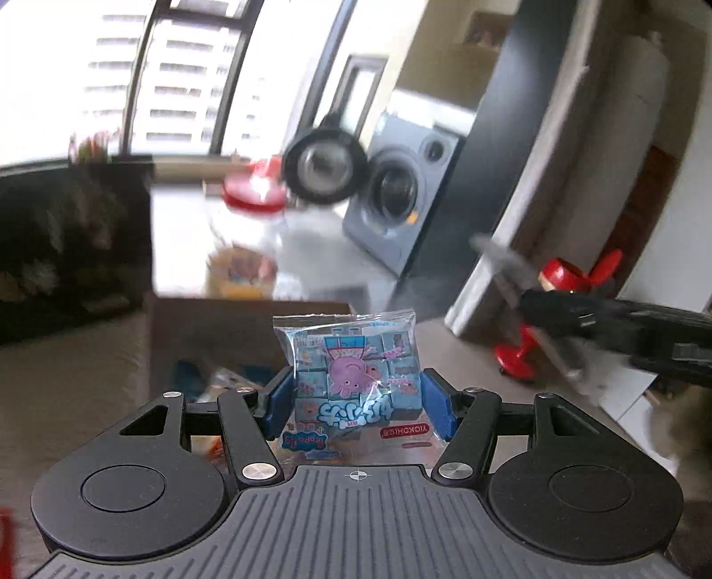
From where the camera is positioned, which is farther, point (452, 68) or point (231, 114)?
point (231, 114)

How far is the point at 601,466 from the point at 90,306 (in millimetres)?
367

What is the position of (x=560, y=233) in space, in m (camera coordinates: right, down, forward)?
(0.957, -0.285, 1.333)

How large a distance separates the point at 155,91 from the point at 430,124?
68.76 inches

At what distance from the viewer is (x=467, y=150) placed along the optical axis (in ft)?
4.496

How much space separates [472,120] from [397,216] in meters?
0.664

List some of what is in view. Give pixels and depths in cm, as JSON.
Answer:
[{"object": "pink cartoon", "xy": [354, 379], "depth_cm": 13.7}, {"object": "pink cardboard box", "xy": [214, 330], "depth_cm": 27.1}, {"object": "red lid", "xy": [249, 196], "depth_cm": 27.7}, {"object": "red toy", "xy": [565, 277], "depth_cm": 110.0}]

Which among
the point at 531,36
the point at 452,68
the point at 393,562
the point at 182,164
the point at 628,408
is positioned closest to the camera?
the point at 393,562

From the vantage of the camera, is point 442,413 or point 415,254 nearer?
point 442,413

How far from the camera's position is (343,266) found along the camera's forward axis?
172.0 centimetres

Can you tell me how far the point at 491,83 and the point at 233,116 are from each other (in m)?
1.737

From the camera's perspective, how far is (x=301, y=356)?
0.461ft

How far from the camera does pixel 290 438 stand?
12.2 centimetres

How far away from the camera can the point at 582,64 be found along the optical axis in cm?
81.6

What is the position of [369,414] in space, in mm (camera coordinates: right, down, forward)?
(5, 48, 129)

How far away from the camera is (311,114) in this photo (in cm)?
225.2

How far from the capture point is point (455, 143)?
4.582 feet

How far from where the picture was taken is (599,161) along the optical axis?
1138 millimetres
